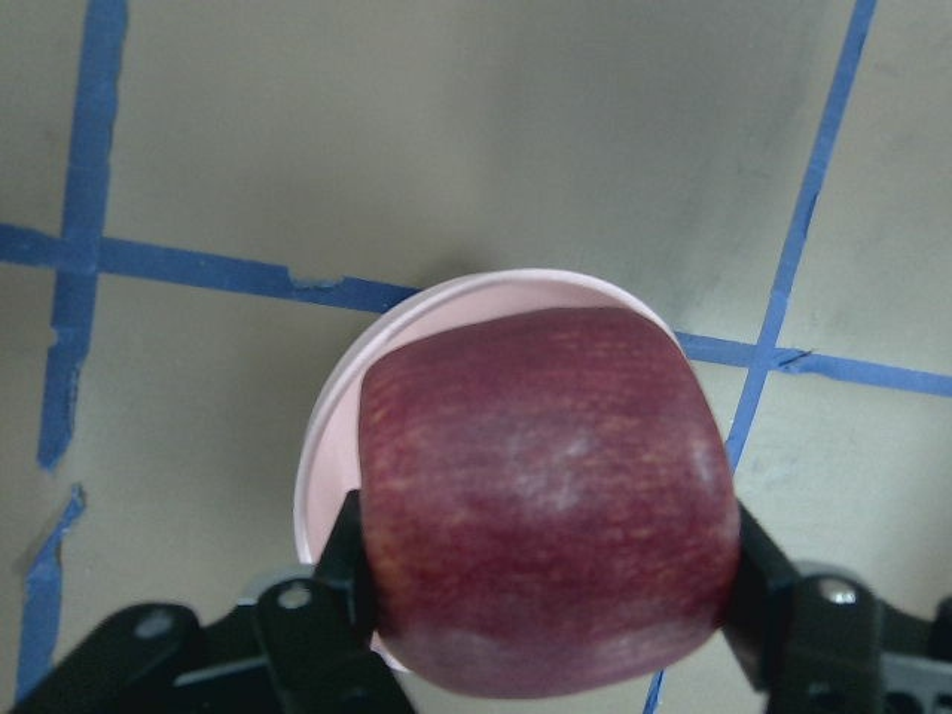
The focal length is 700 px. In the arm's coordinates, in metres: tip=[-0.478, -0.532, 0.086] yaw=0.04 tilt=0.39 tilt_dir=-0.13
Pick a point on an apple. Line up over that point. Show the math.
Apple: at (551, 499)
Going straight down, the gripper lands at: (538, 523)
Gap right in the picture ≈ -0.013 m
Gap up in the picture ≈ 0.024 m
Picture right, in the arm's axes = (cos(yaw), sin(yaw)) = (cos(0.04), sin(0.04)) = (0.999, 0.040)
Picture up, in the arm's axes = (-sin(yaw), cos(yaw)) = (-0.040, 0.999)
Move = gap right × picture right + gap up × picture up = -0.013 × (0.999, 0.040) + 0.024 × (-0.040, 0.999) = (-0.014, 0.023) m
New position = tip + move = (-0.478, -0.532) + (-0.014, 0.023) = (-0.492, -0.509) m
Length of the move = √((-0.014)² + 0.023²) = 0.027 m
Already lined up (within 0.02 m)? 0.027 ≥ 0.02, so no
